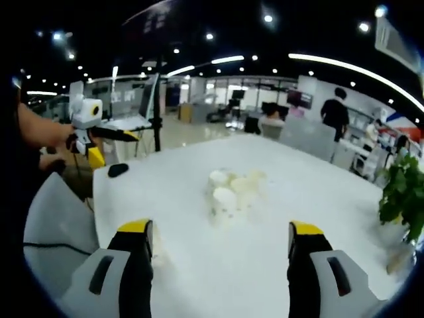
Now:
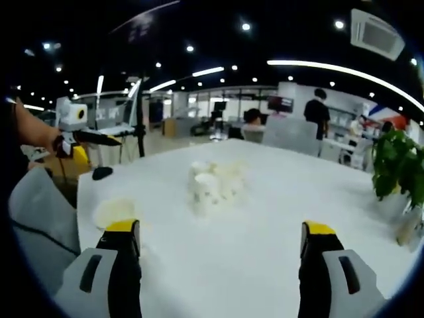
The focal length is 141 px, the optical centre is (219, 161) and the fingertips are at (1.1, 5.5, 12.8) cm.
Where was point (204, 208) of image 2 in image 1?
[219, 216]
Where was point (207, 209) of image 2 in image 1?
[223, 218]
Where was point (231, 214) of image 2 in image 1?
[245, 224]
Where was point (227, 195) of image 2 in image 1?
[243, 206]
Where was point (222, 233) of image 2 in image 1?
[235, 243]
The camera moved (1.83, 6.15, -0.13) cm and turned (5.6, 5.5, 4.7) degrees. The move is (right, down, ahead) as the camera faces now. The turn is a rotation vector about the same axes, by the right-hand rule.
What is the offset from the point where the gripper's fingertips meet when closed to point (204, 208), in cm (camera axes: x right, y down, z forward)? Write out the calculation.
Match in image 1: (219, 216)
Lens distortion: too large to triangulate
Depth ≈ 28.7 cm
Right of the camera ≈ -3.2 cm
Down from the camera ≈ 10.1 cm
From the fingertips = (right, down, depth) − fingertips = (-3.2, 10.1, 28.7) − (1.1, 5.5, 12.8) = (-4.3, 4.6, 15.9) cm
Between the fingers? no
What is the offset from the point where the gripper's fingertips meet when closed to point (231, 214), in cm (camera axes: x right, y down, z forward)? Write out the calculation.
Match in image 1: (245, 224)
Lens distortion: too large to triangulate
Depth ≈ 30.5 cm
Right of the camera ≈ 2.8 cm
Down from the camera ≈ 12.2 cm
From the fingertips = (right, down, depth) − fingertips = (2.8, 12.2, 30.5) − (1.1, 5.5, 12.8) = (1.7, 6.7, 17.7) cm
Between the fingers? no
